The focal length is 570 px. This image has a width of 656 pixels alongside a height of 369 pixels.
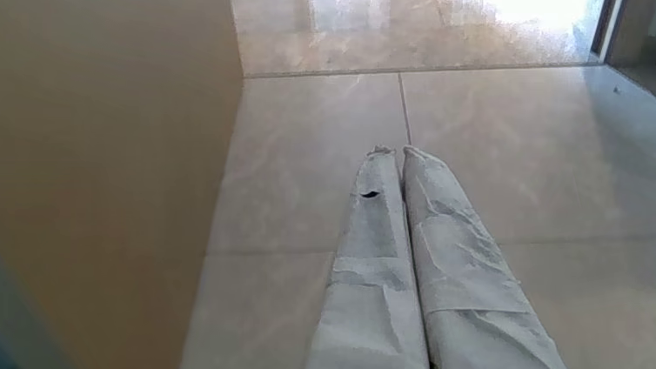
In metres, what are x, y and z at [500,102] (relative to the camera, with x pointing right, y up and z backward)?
(0.413, 0.195, -1.344)

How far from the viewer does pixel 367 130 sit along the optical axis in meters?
1.288

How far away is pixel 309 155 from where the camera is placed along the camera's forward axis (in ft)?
4.027

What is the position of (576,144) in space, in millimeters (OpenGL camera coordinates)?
(537, 86, -1206)

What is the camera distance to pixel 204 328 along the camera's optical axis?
2.981ft

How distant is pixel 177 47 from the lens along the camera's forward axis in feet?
3.049

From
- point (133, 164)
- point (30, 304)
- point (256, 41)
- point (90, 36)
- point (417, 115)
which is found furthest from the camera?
point (256, 41)

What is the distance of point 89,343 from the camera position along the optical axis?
57.6 centimetres

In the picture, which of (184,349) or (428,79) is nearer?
(184,349)

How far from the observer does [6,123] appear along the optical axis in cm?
46.1

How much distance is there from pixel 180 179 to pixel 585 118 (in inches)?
35.84

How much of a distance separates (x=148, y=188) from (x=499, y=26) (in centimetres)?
123.6

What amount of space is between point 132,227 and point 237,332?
280mm

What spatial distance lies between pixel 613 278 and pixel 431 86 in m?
0.668

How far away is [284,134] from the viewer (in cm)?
129.4

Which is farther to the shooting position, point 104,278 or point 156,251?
point 156,251

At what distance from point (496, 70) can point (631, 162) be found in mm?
439

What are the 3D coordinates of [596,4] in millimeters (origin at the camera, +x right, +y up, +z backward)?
(701, 468, -1461)

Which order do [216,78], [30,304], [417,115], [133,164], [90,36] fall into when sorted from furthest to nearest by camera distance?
[417,115] → [216,78] → [133,164] → [90,36] → [30,304]

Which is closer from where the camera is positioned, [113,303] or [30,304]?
[30,304]

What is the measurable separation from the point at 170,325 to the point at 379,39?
106.9 cm

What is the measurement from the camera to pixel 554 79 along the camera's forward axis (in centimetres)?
140.5

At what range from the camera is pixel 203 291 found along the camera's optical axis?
3.164ft
